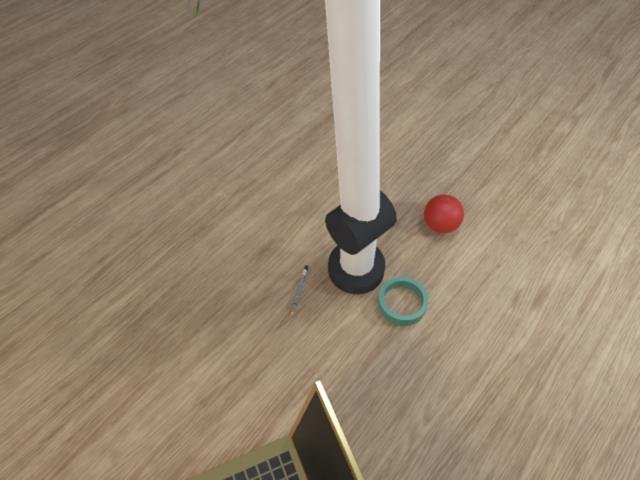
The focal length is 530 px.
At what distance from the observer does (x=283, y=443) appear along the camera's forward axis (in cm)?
85.4

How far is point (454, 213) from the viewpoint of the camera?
1.060 metres

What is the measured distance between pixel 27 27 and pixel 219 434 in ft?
4.542

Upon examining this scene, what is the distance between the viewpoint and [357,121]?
2.391 feet

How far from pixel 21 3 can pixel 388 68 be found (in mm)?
1177

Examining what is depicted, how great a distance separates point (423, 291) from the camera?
1.006m

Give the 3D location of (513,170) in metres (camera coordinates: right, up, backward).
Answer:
(0.450, 0.162, -1.222)

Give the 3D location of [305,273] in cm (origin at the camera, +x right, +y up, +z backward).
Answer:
(-2.9, -6.7, -105.1)

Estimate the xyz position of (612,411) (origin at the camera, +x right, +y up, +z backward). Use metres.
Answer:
(0.497, -0.292, -0.894)

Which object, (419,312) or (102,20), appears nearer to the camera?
(419,312)

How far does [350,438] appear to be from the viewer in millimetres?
870

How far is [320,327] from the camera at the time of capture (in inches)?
38.94

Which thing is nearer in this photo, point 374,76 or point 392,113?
point 374,76

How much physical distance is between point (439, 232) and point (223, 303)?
0.462 metres

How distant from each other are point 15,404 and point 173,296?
31.9cm

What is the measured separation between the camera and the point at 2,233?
1.123 m

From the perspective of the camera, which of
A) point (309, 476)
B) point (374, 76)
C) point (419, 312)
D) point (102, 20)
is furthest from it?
point (102, 20)

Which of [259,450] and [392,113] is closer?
[259,450]

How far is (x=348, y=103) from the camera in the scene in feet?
2.327

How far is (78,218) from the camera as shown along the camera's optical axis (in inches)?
45.11

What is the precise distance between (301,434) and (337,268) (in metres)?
0.333

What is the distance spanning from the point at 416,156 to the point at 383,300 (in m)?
0.419

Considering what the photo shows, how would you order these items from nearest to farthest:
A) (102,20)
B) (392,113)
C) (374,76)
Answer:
(374,76) < (392,113) < (102,20)
